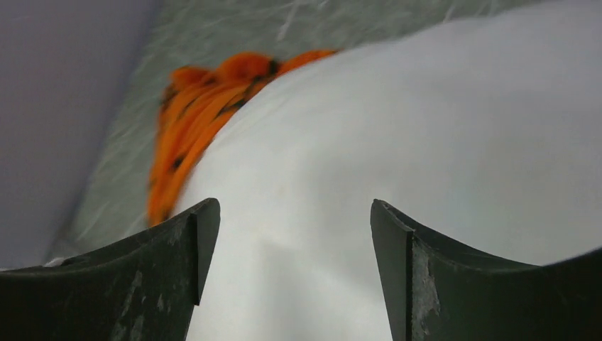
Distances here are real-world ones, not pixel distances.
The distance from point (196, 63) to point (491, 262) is 56.0 cm.
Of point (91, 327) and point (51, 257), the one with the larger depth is point (51, 257).
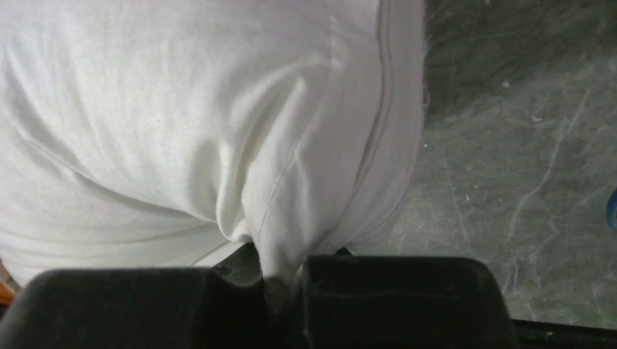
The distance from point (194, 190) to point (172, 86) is 4.0 cm.
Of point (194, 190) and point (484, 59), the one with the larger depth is point (484, 59).
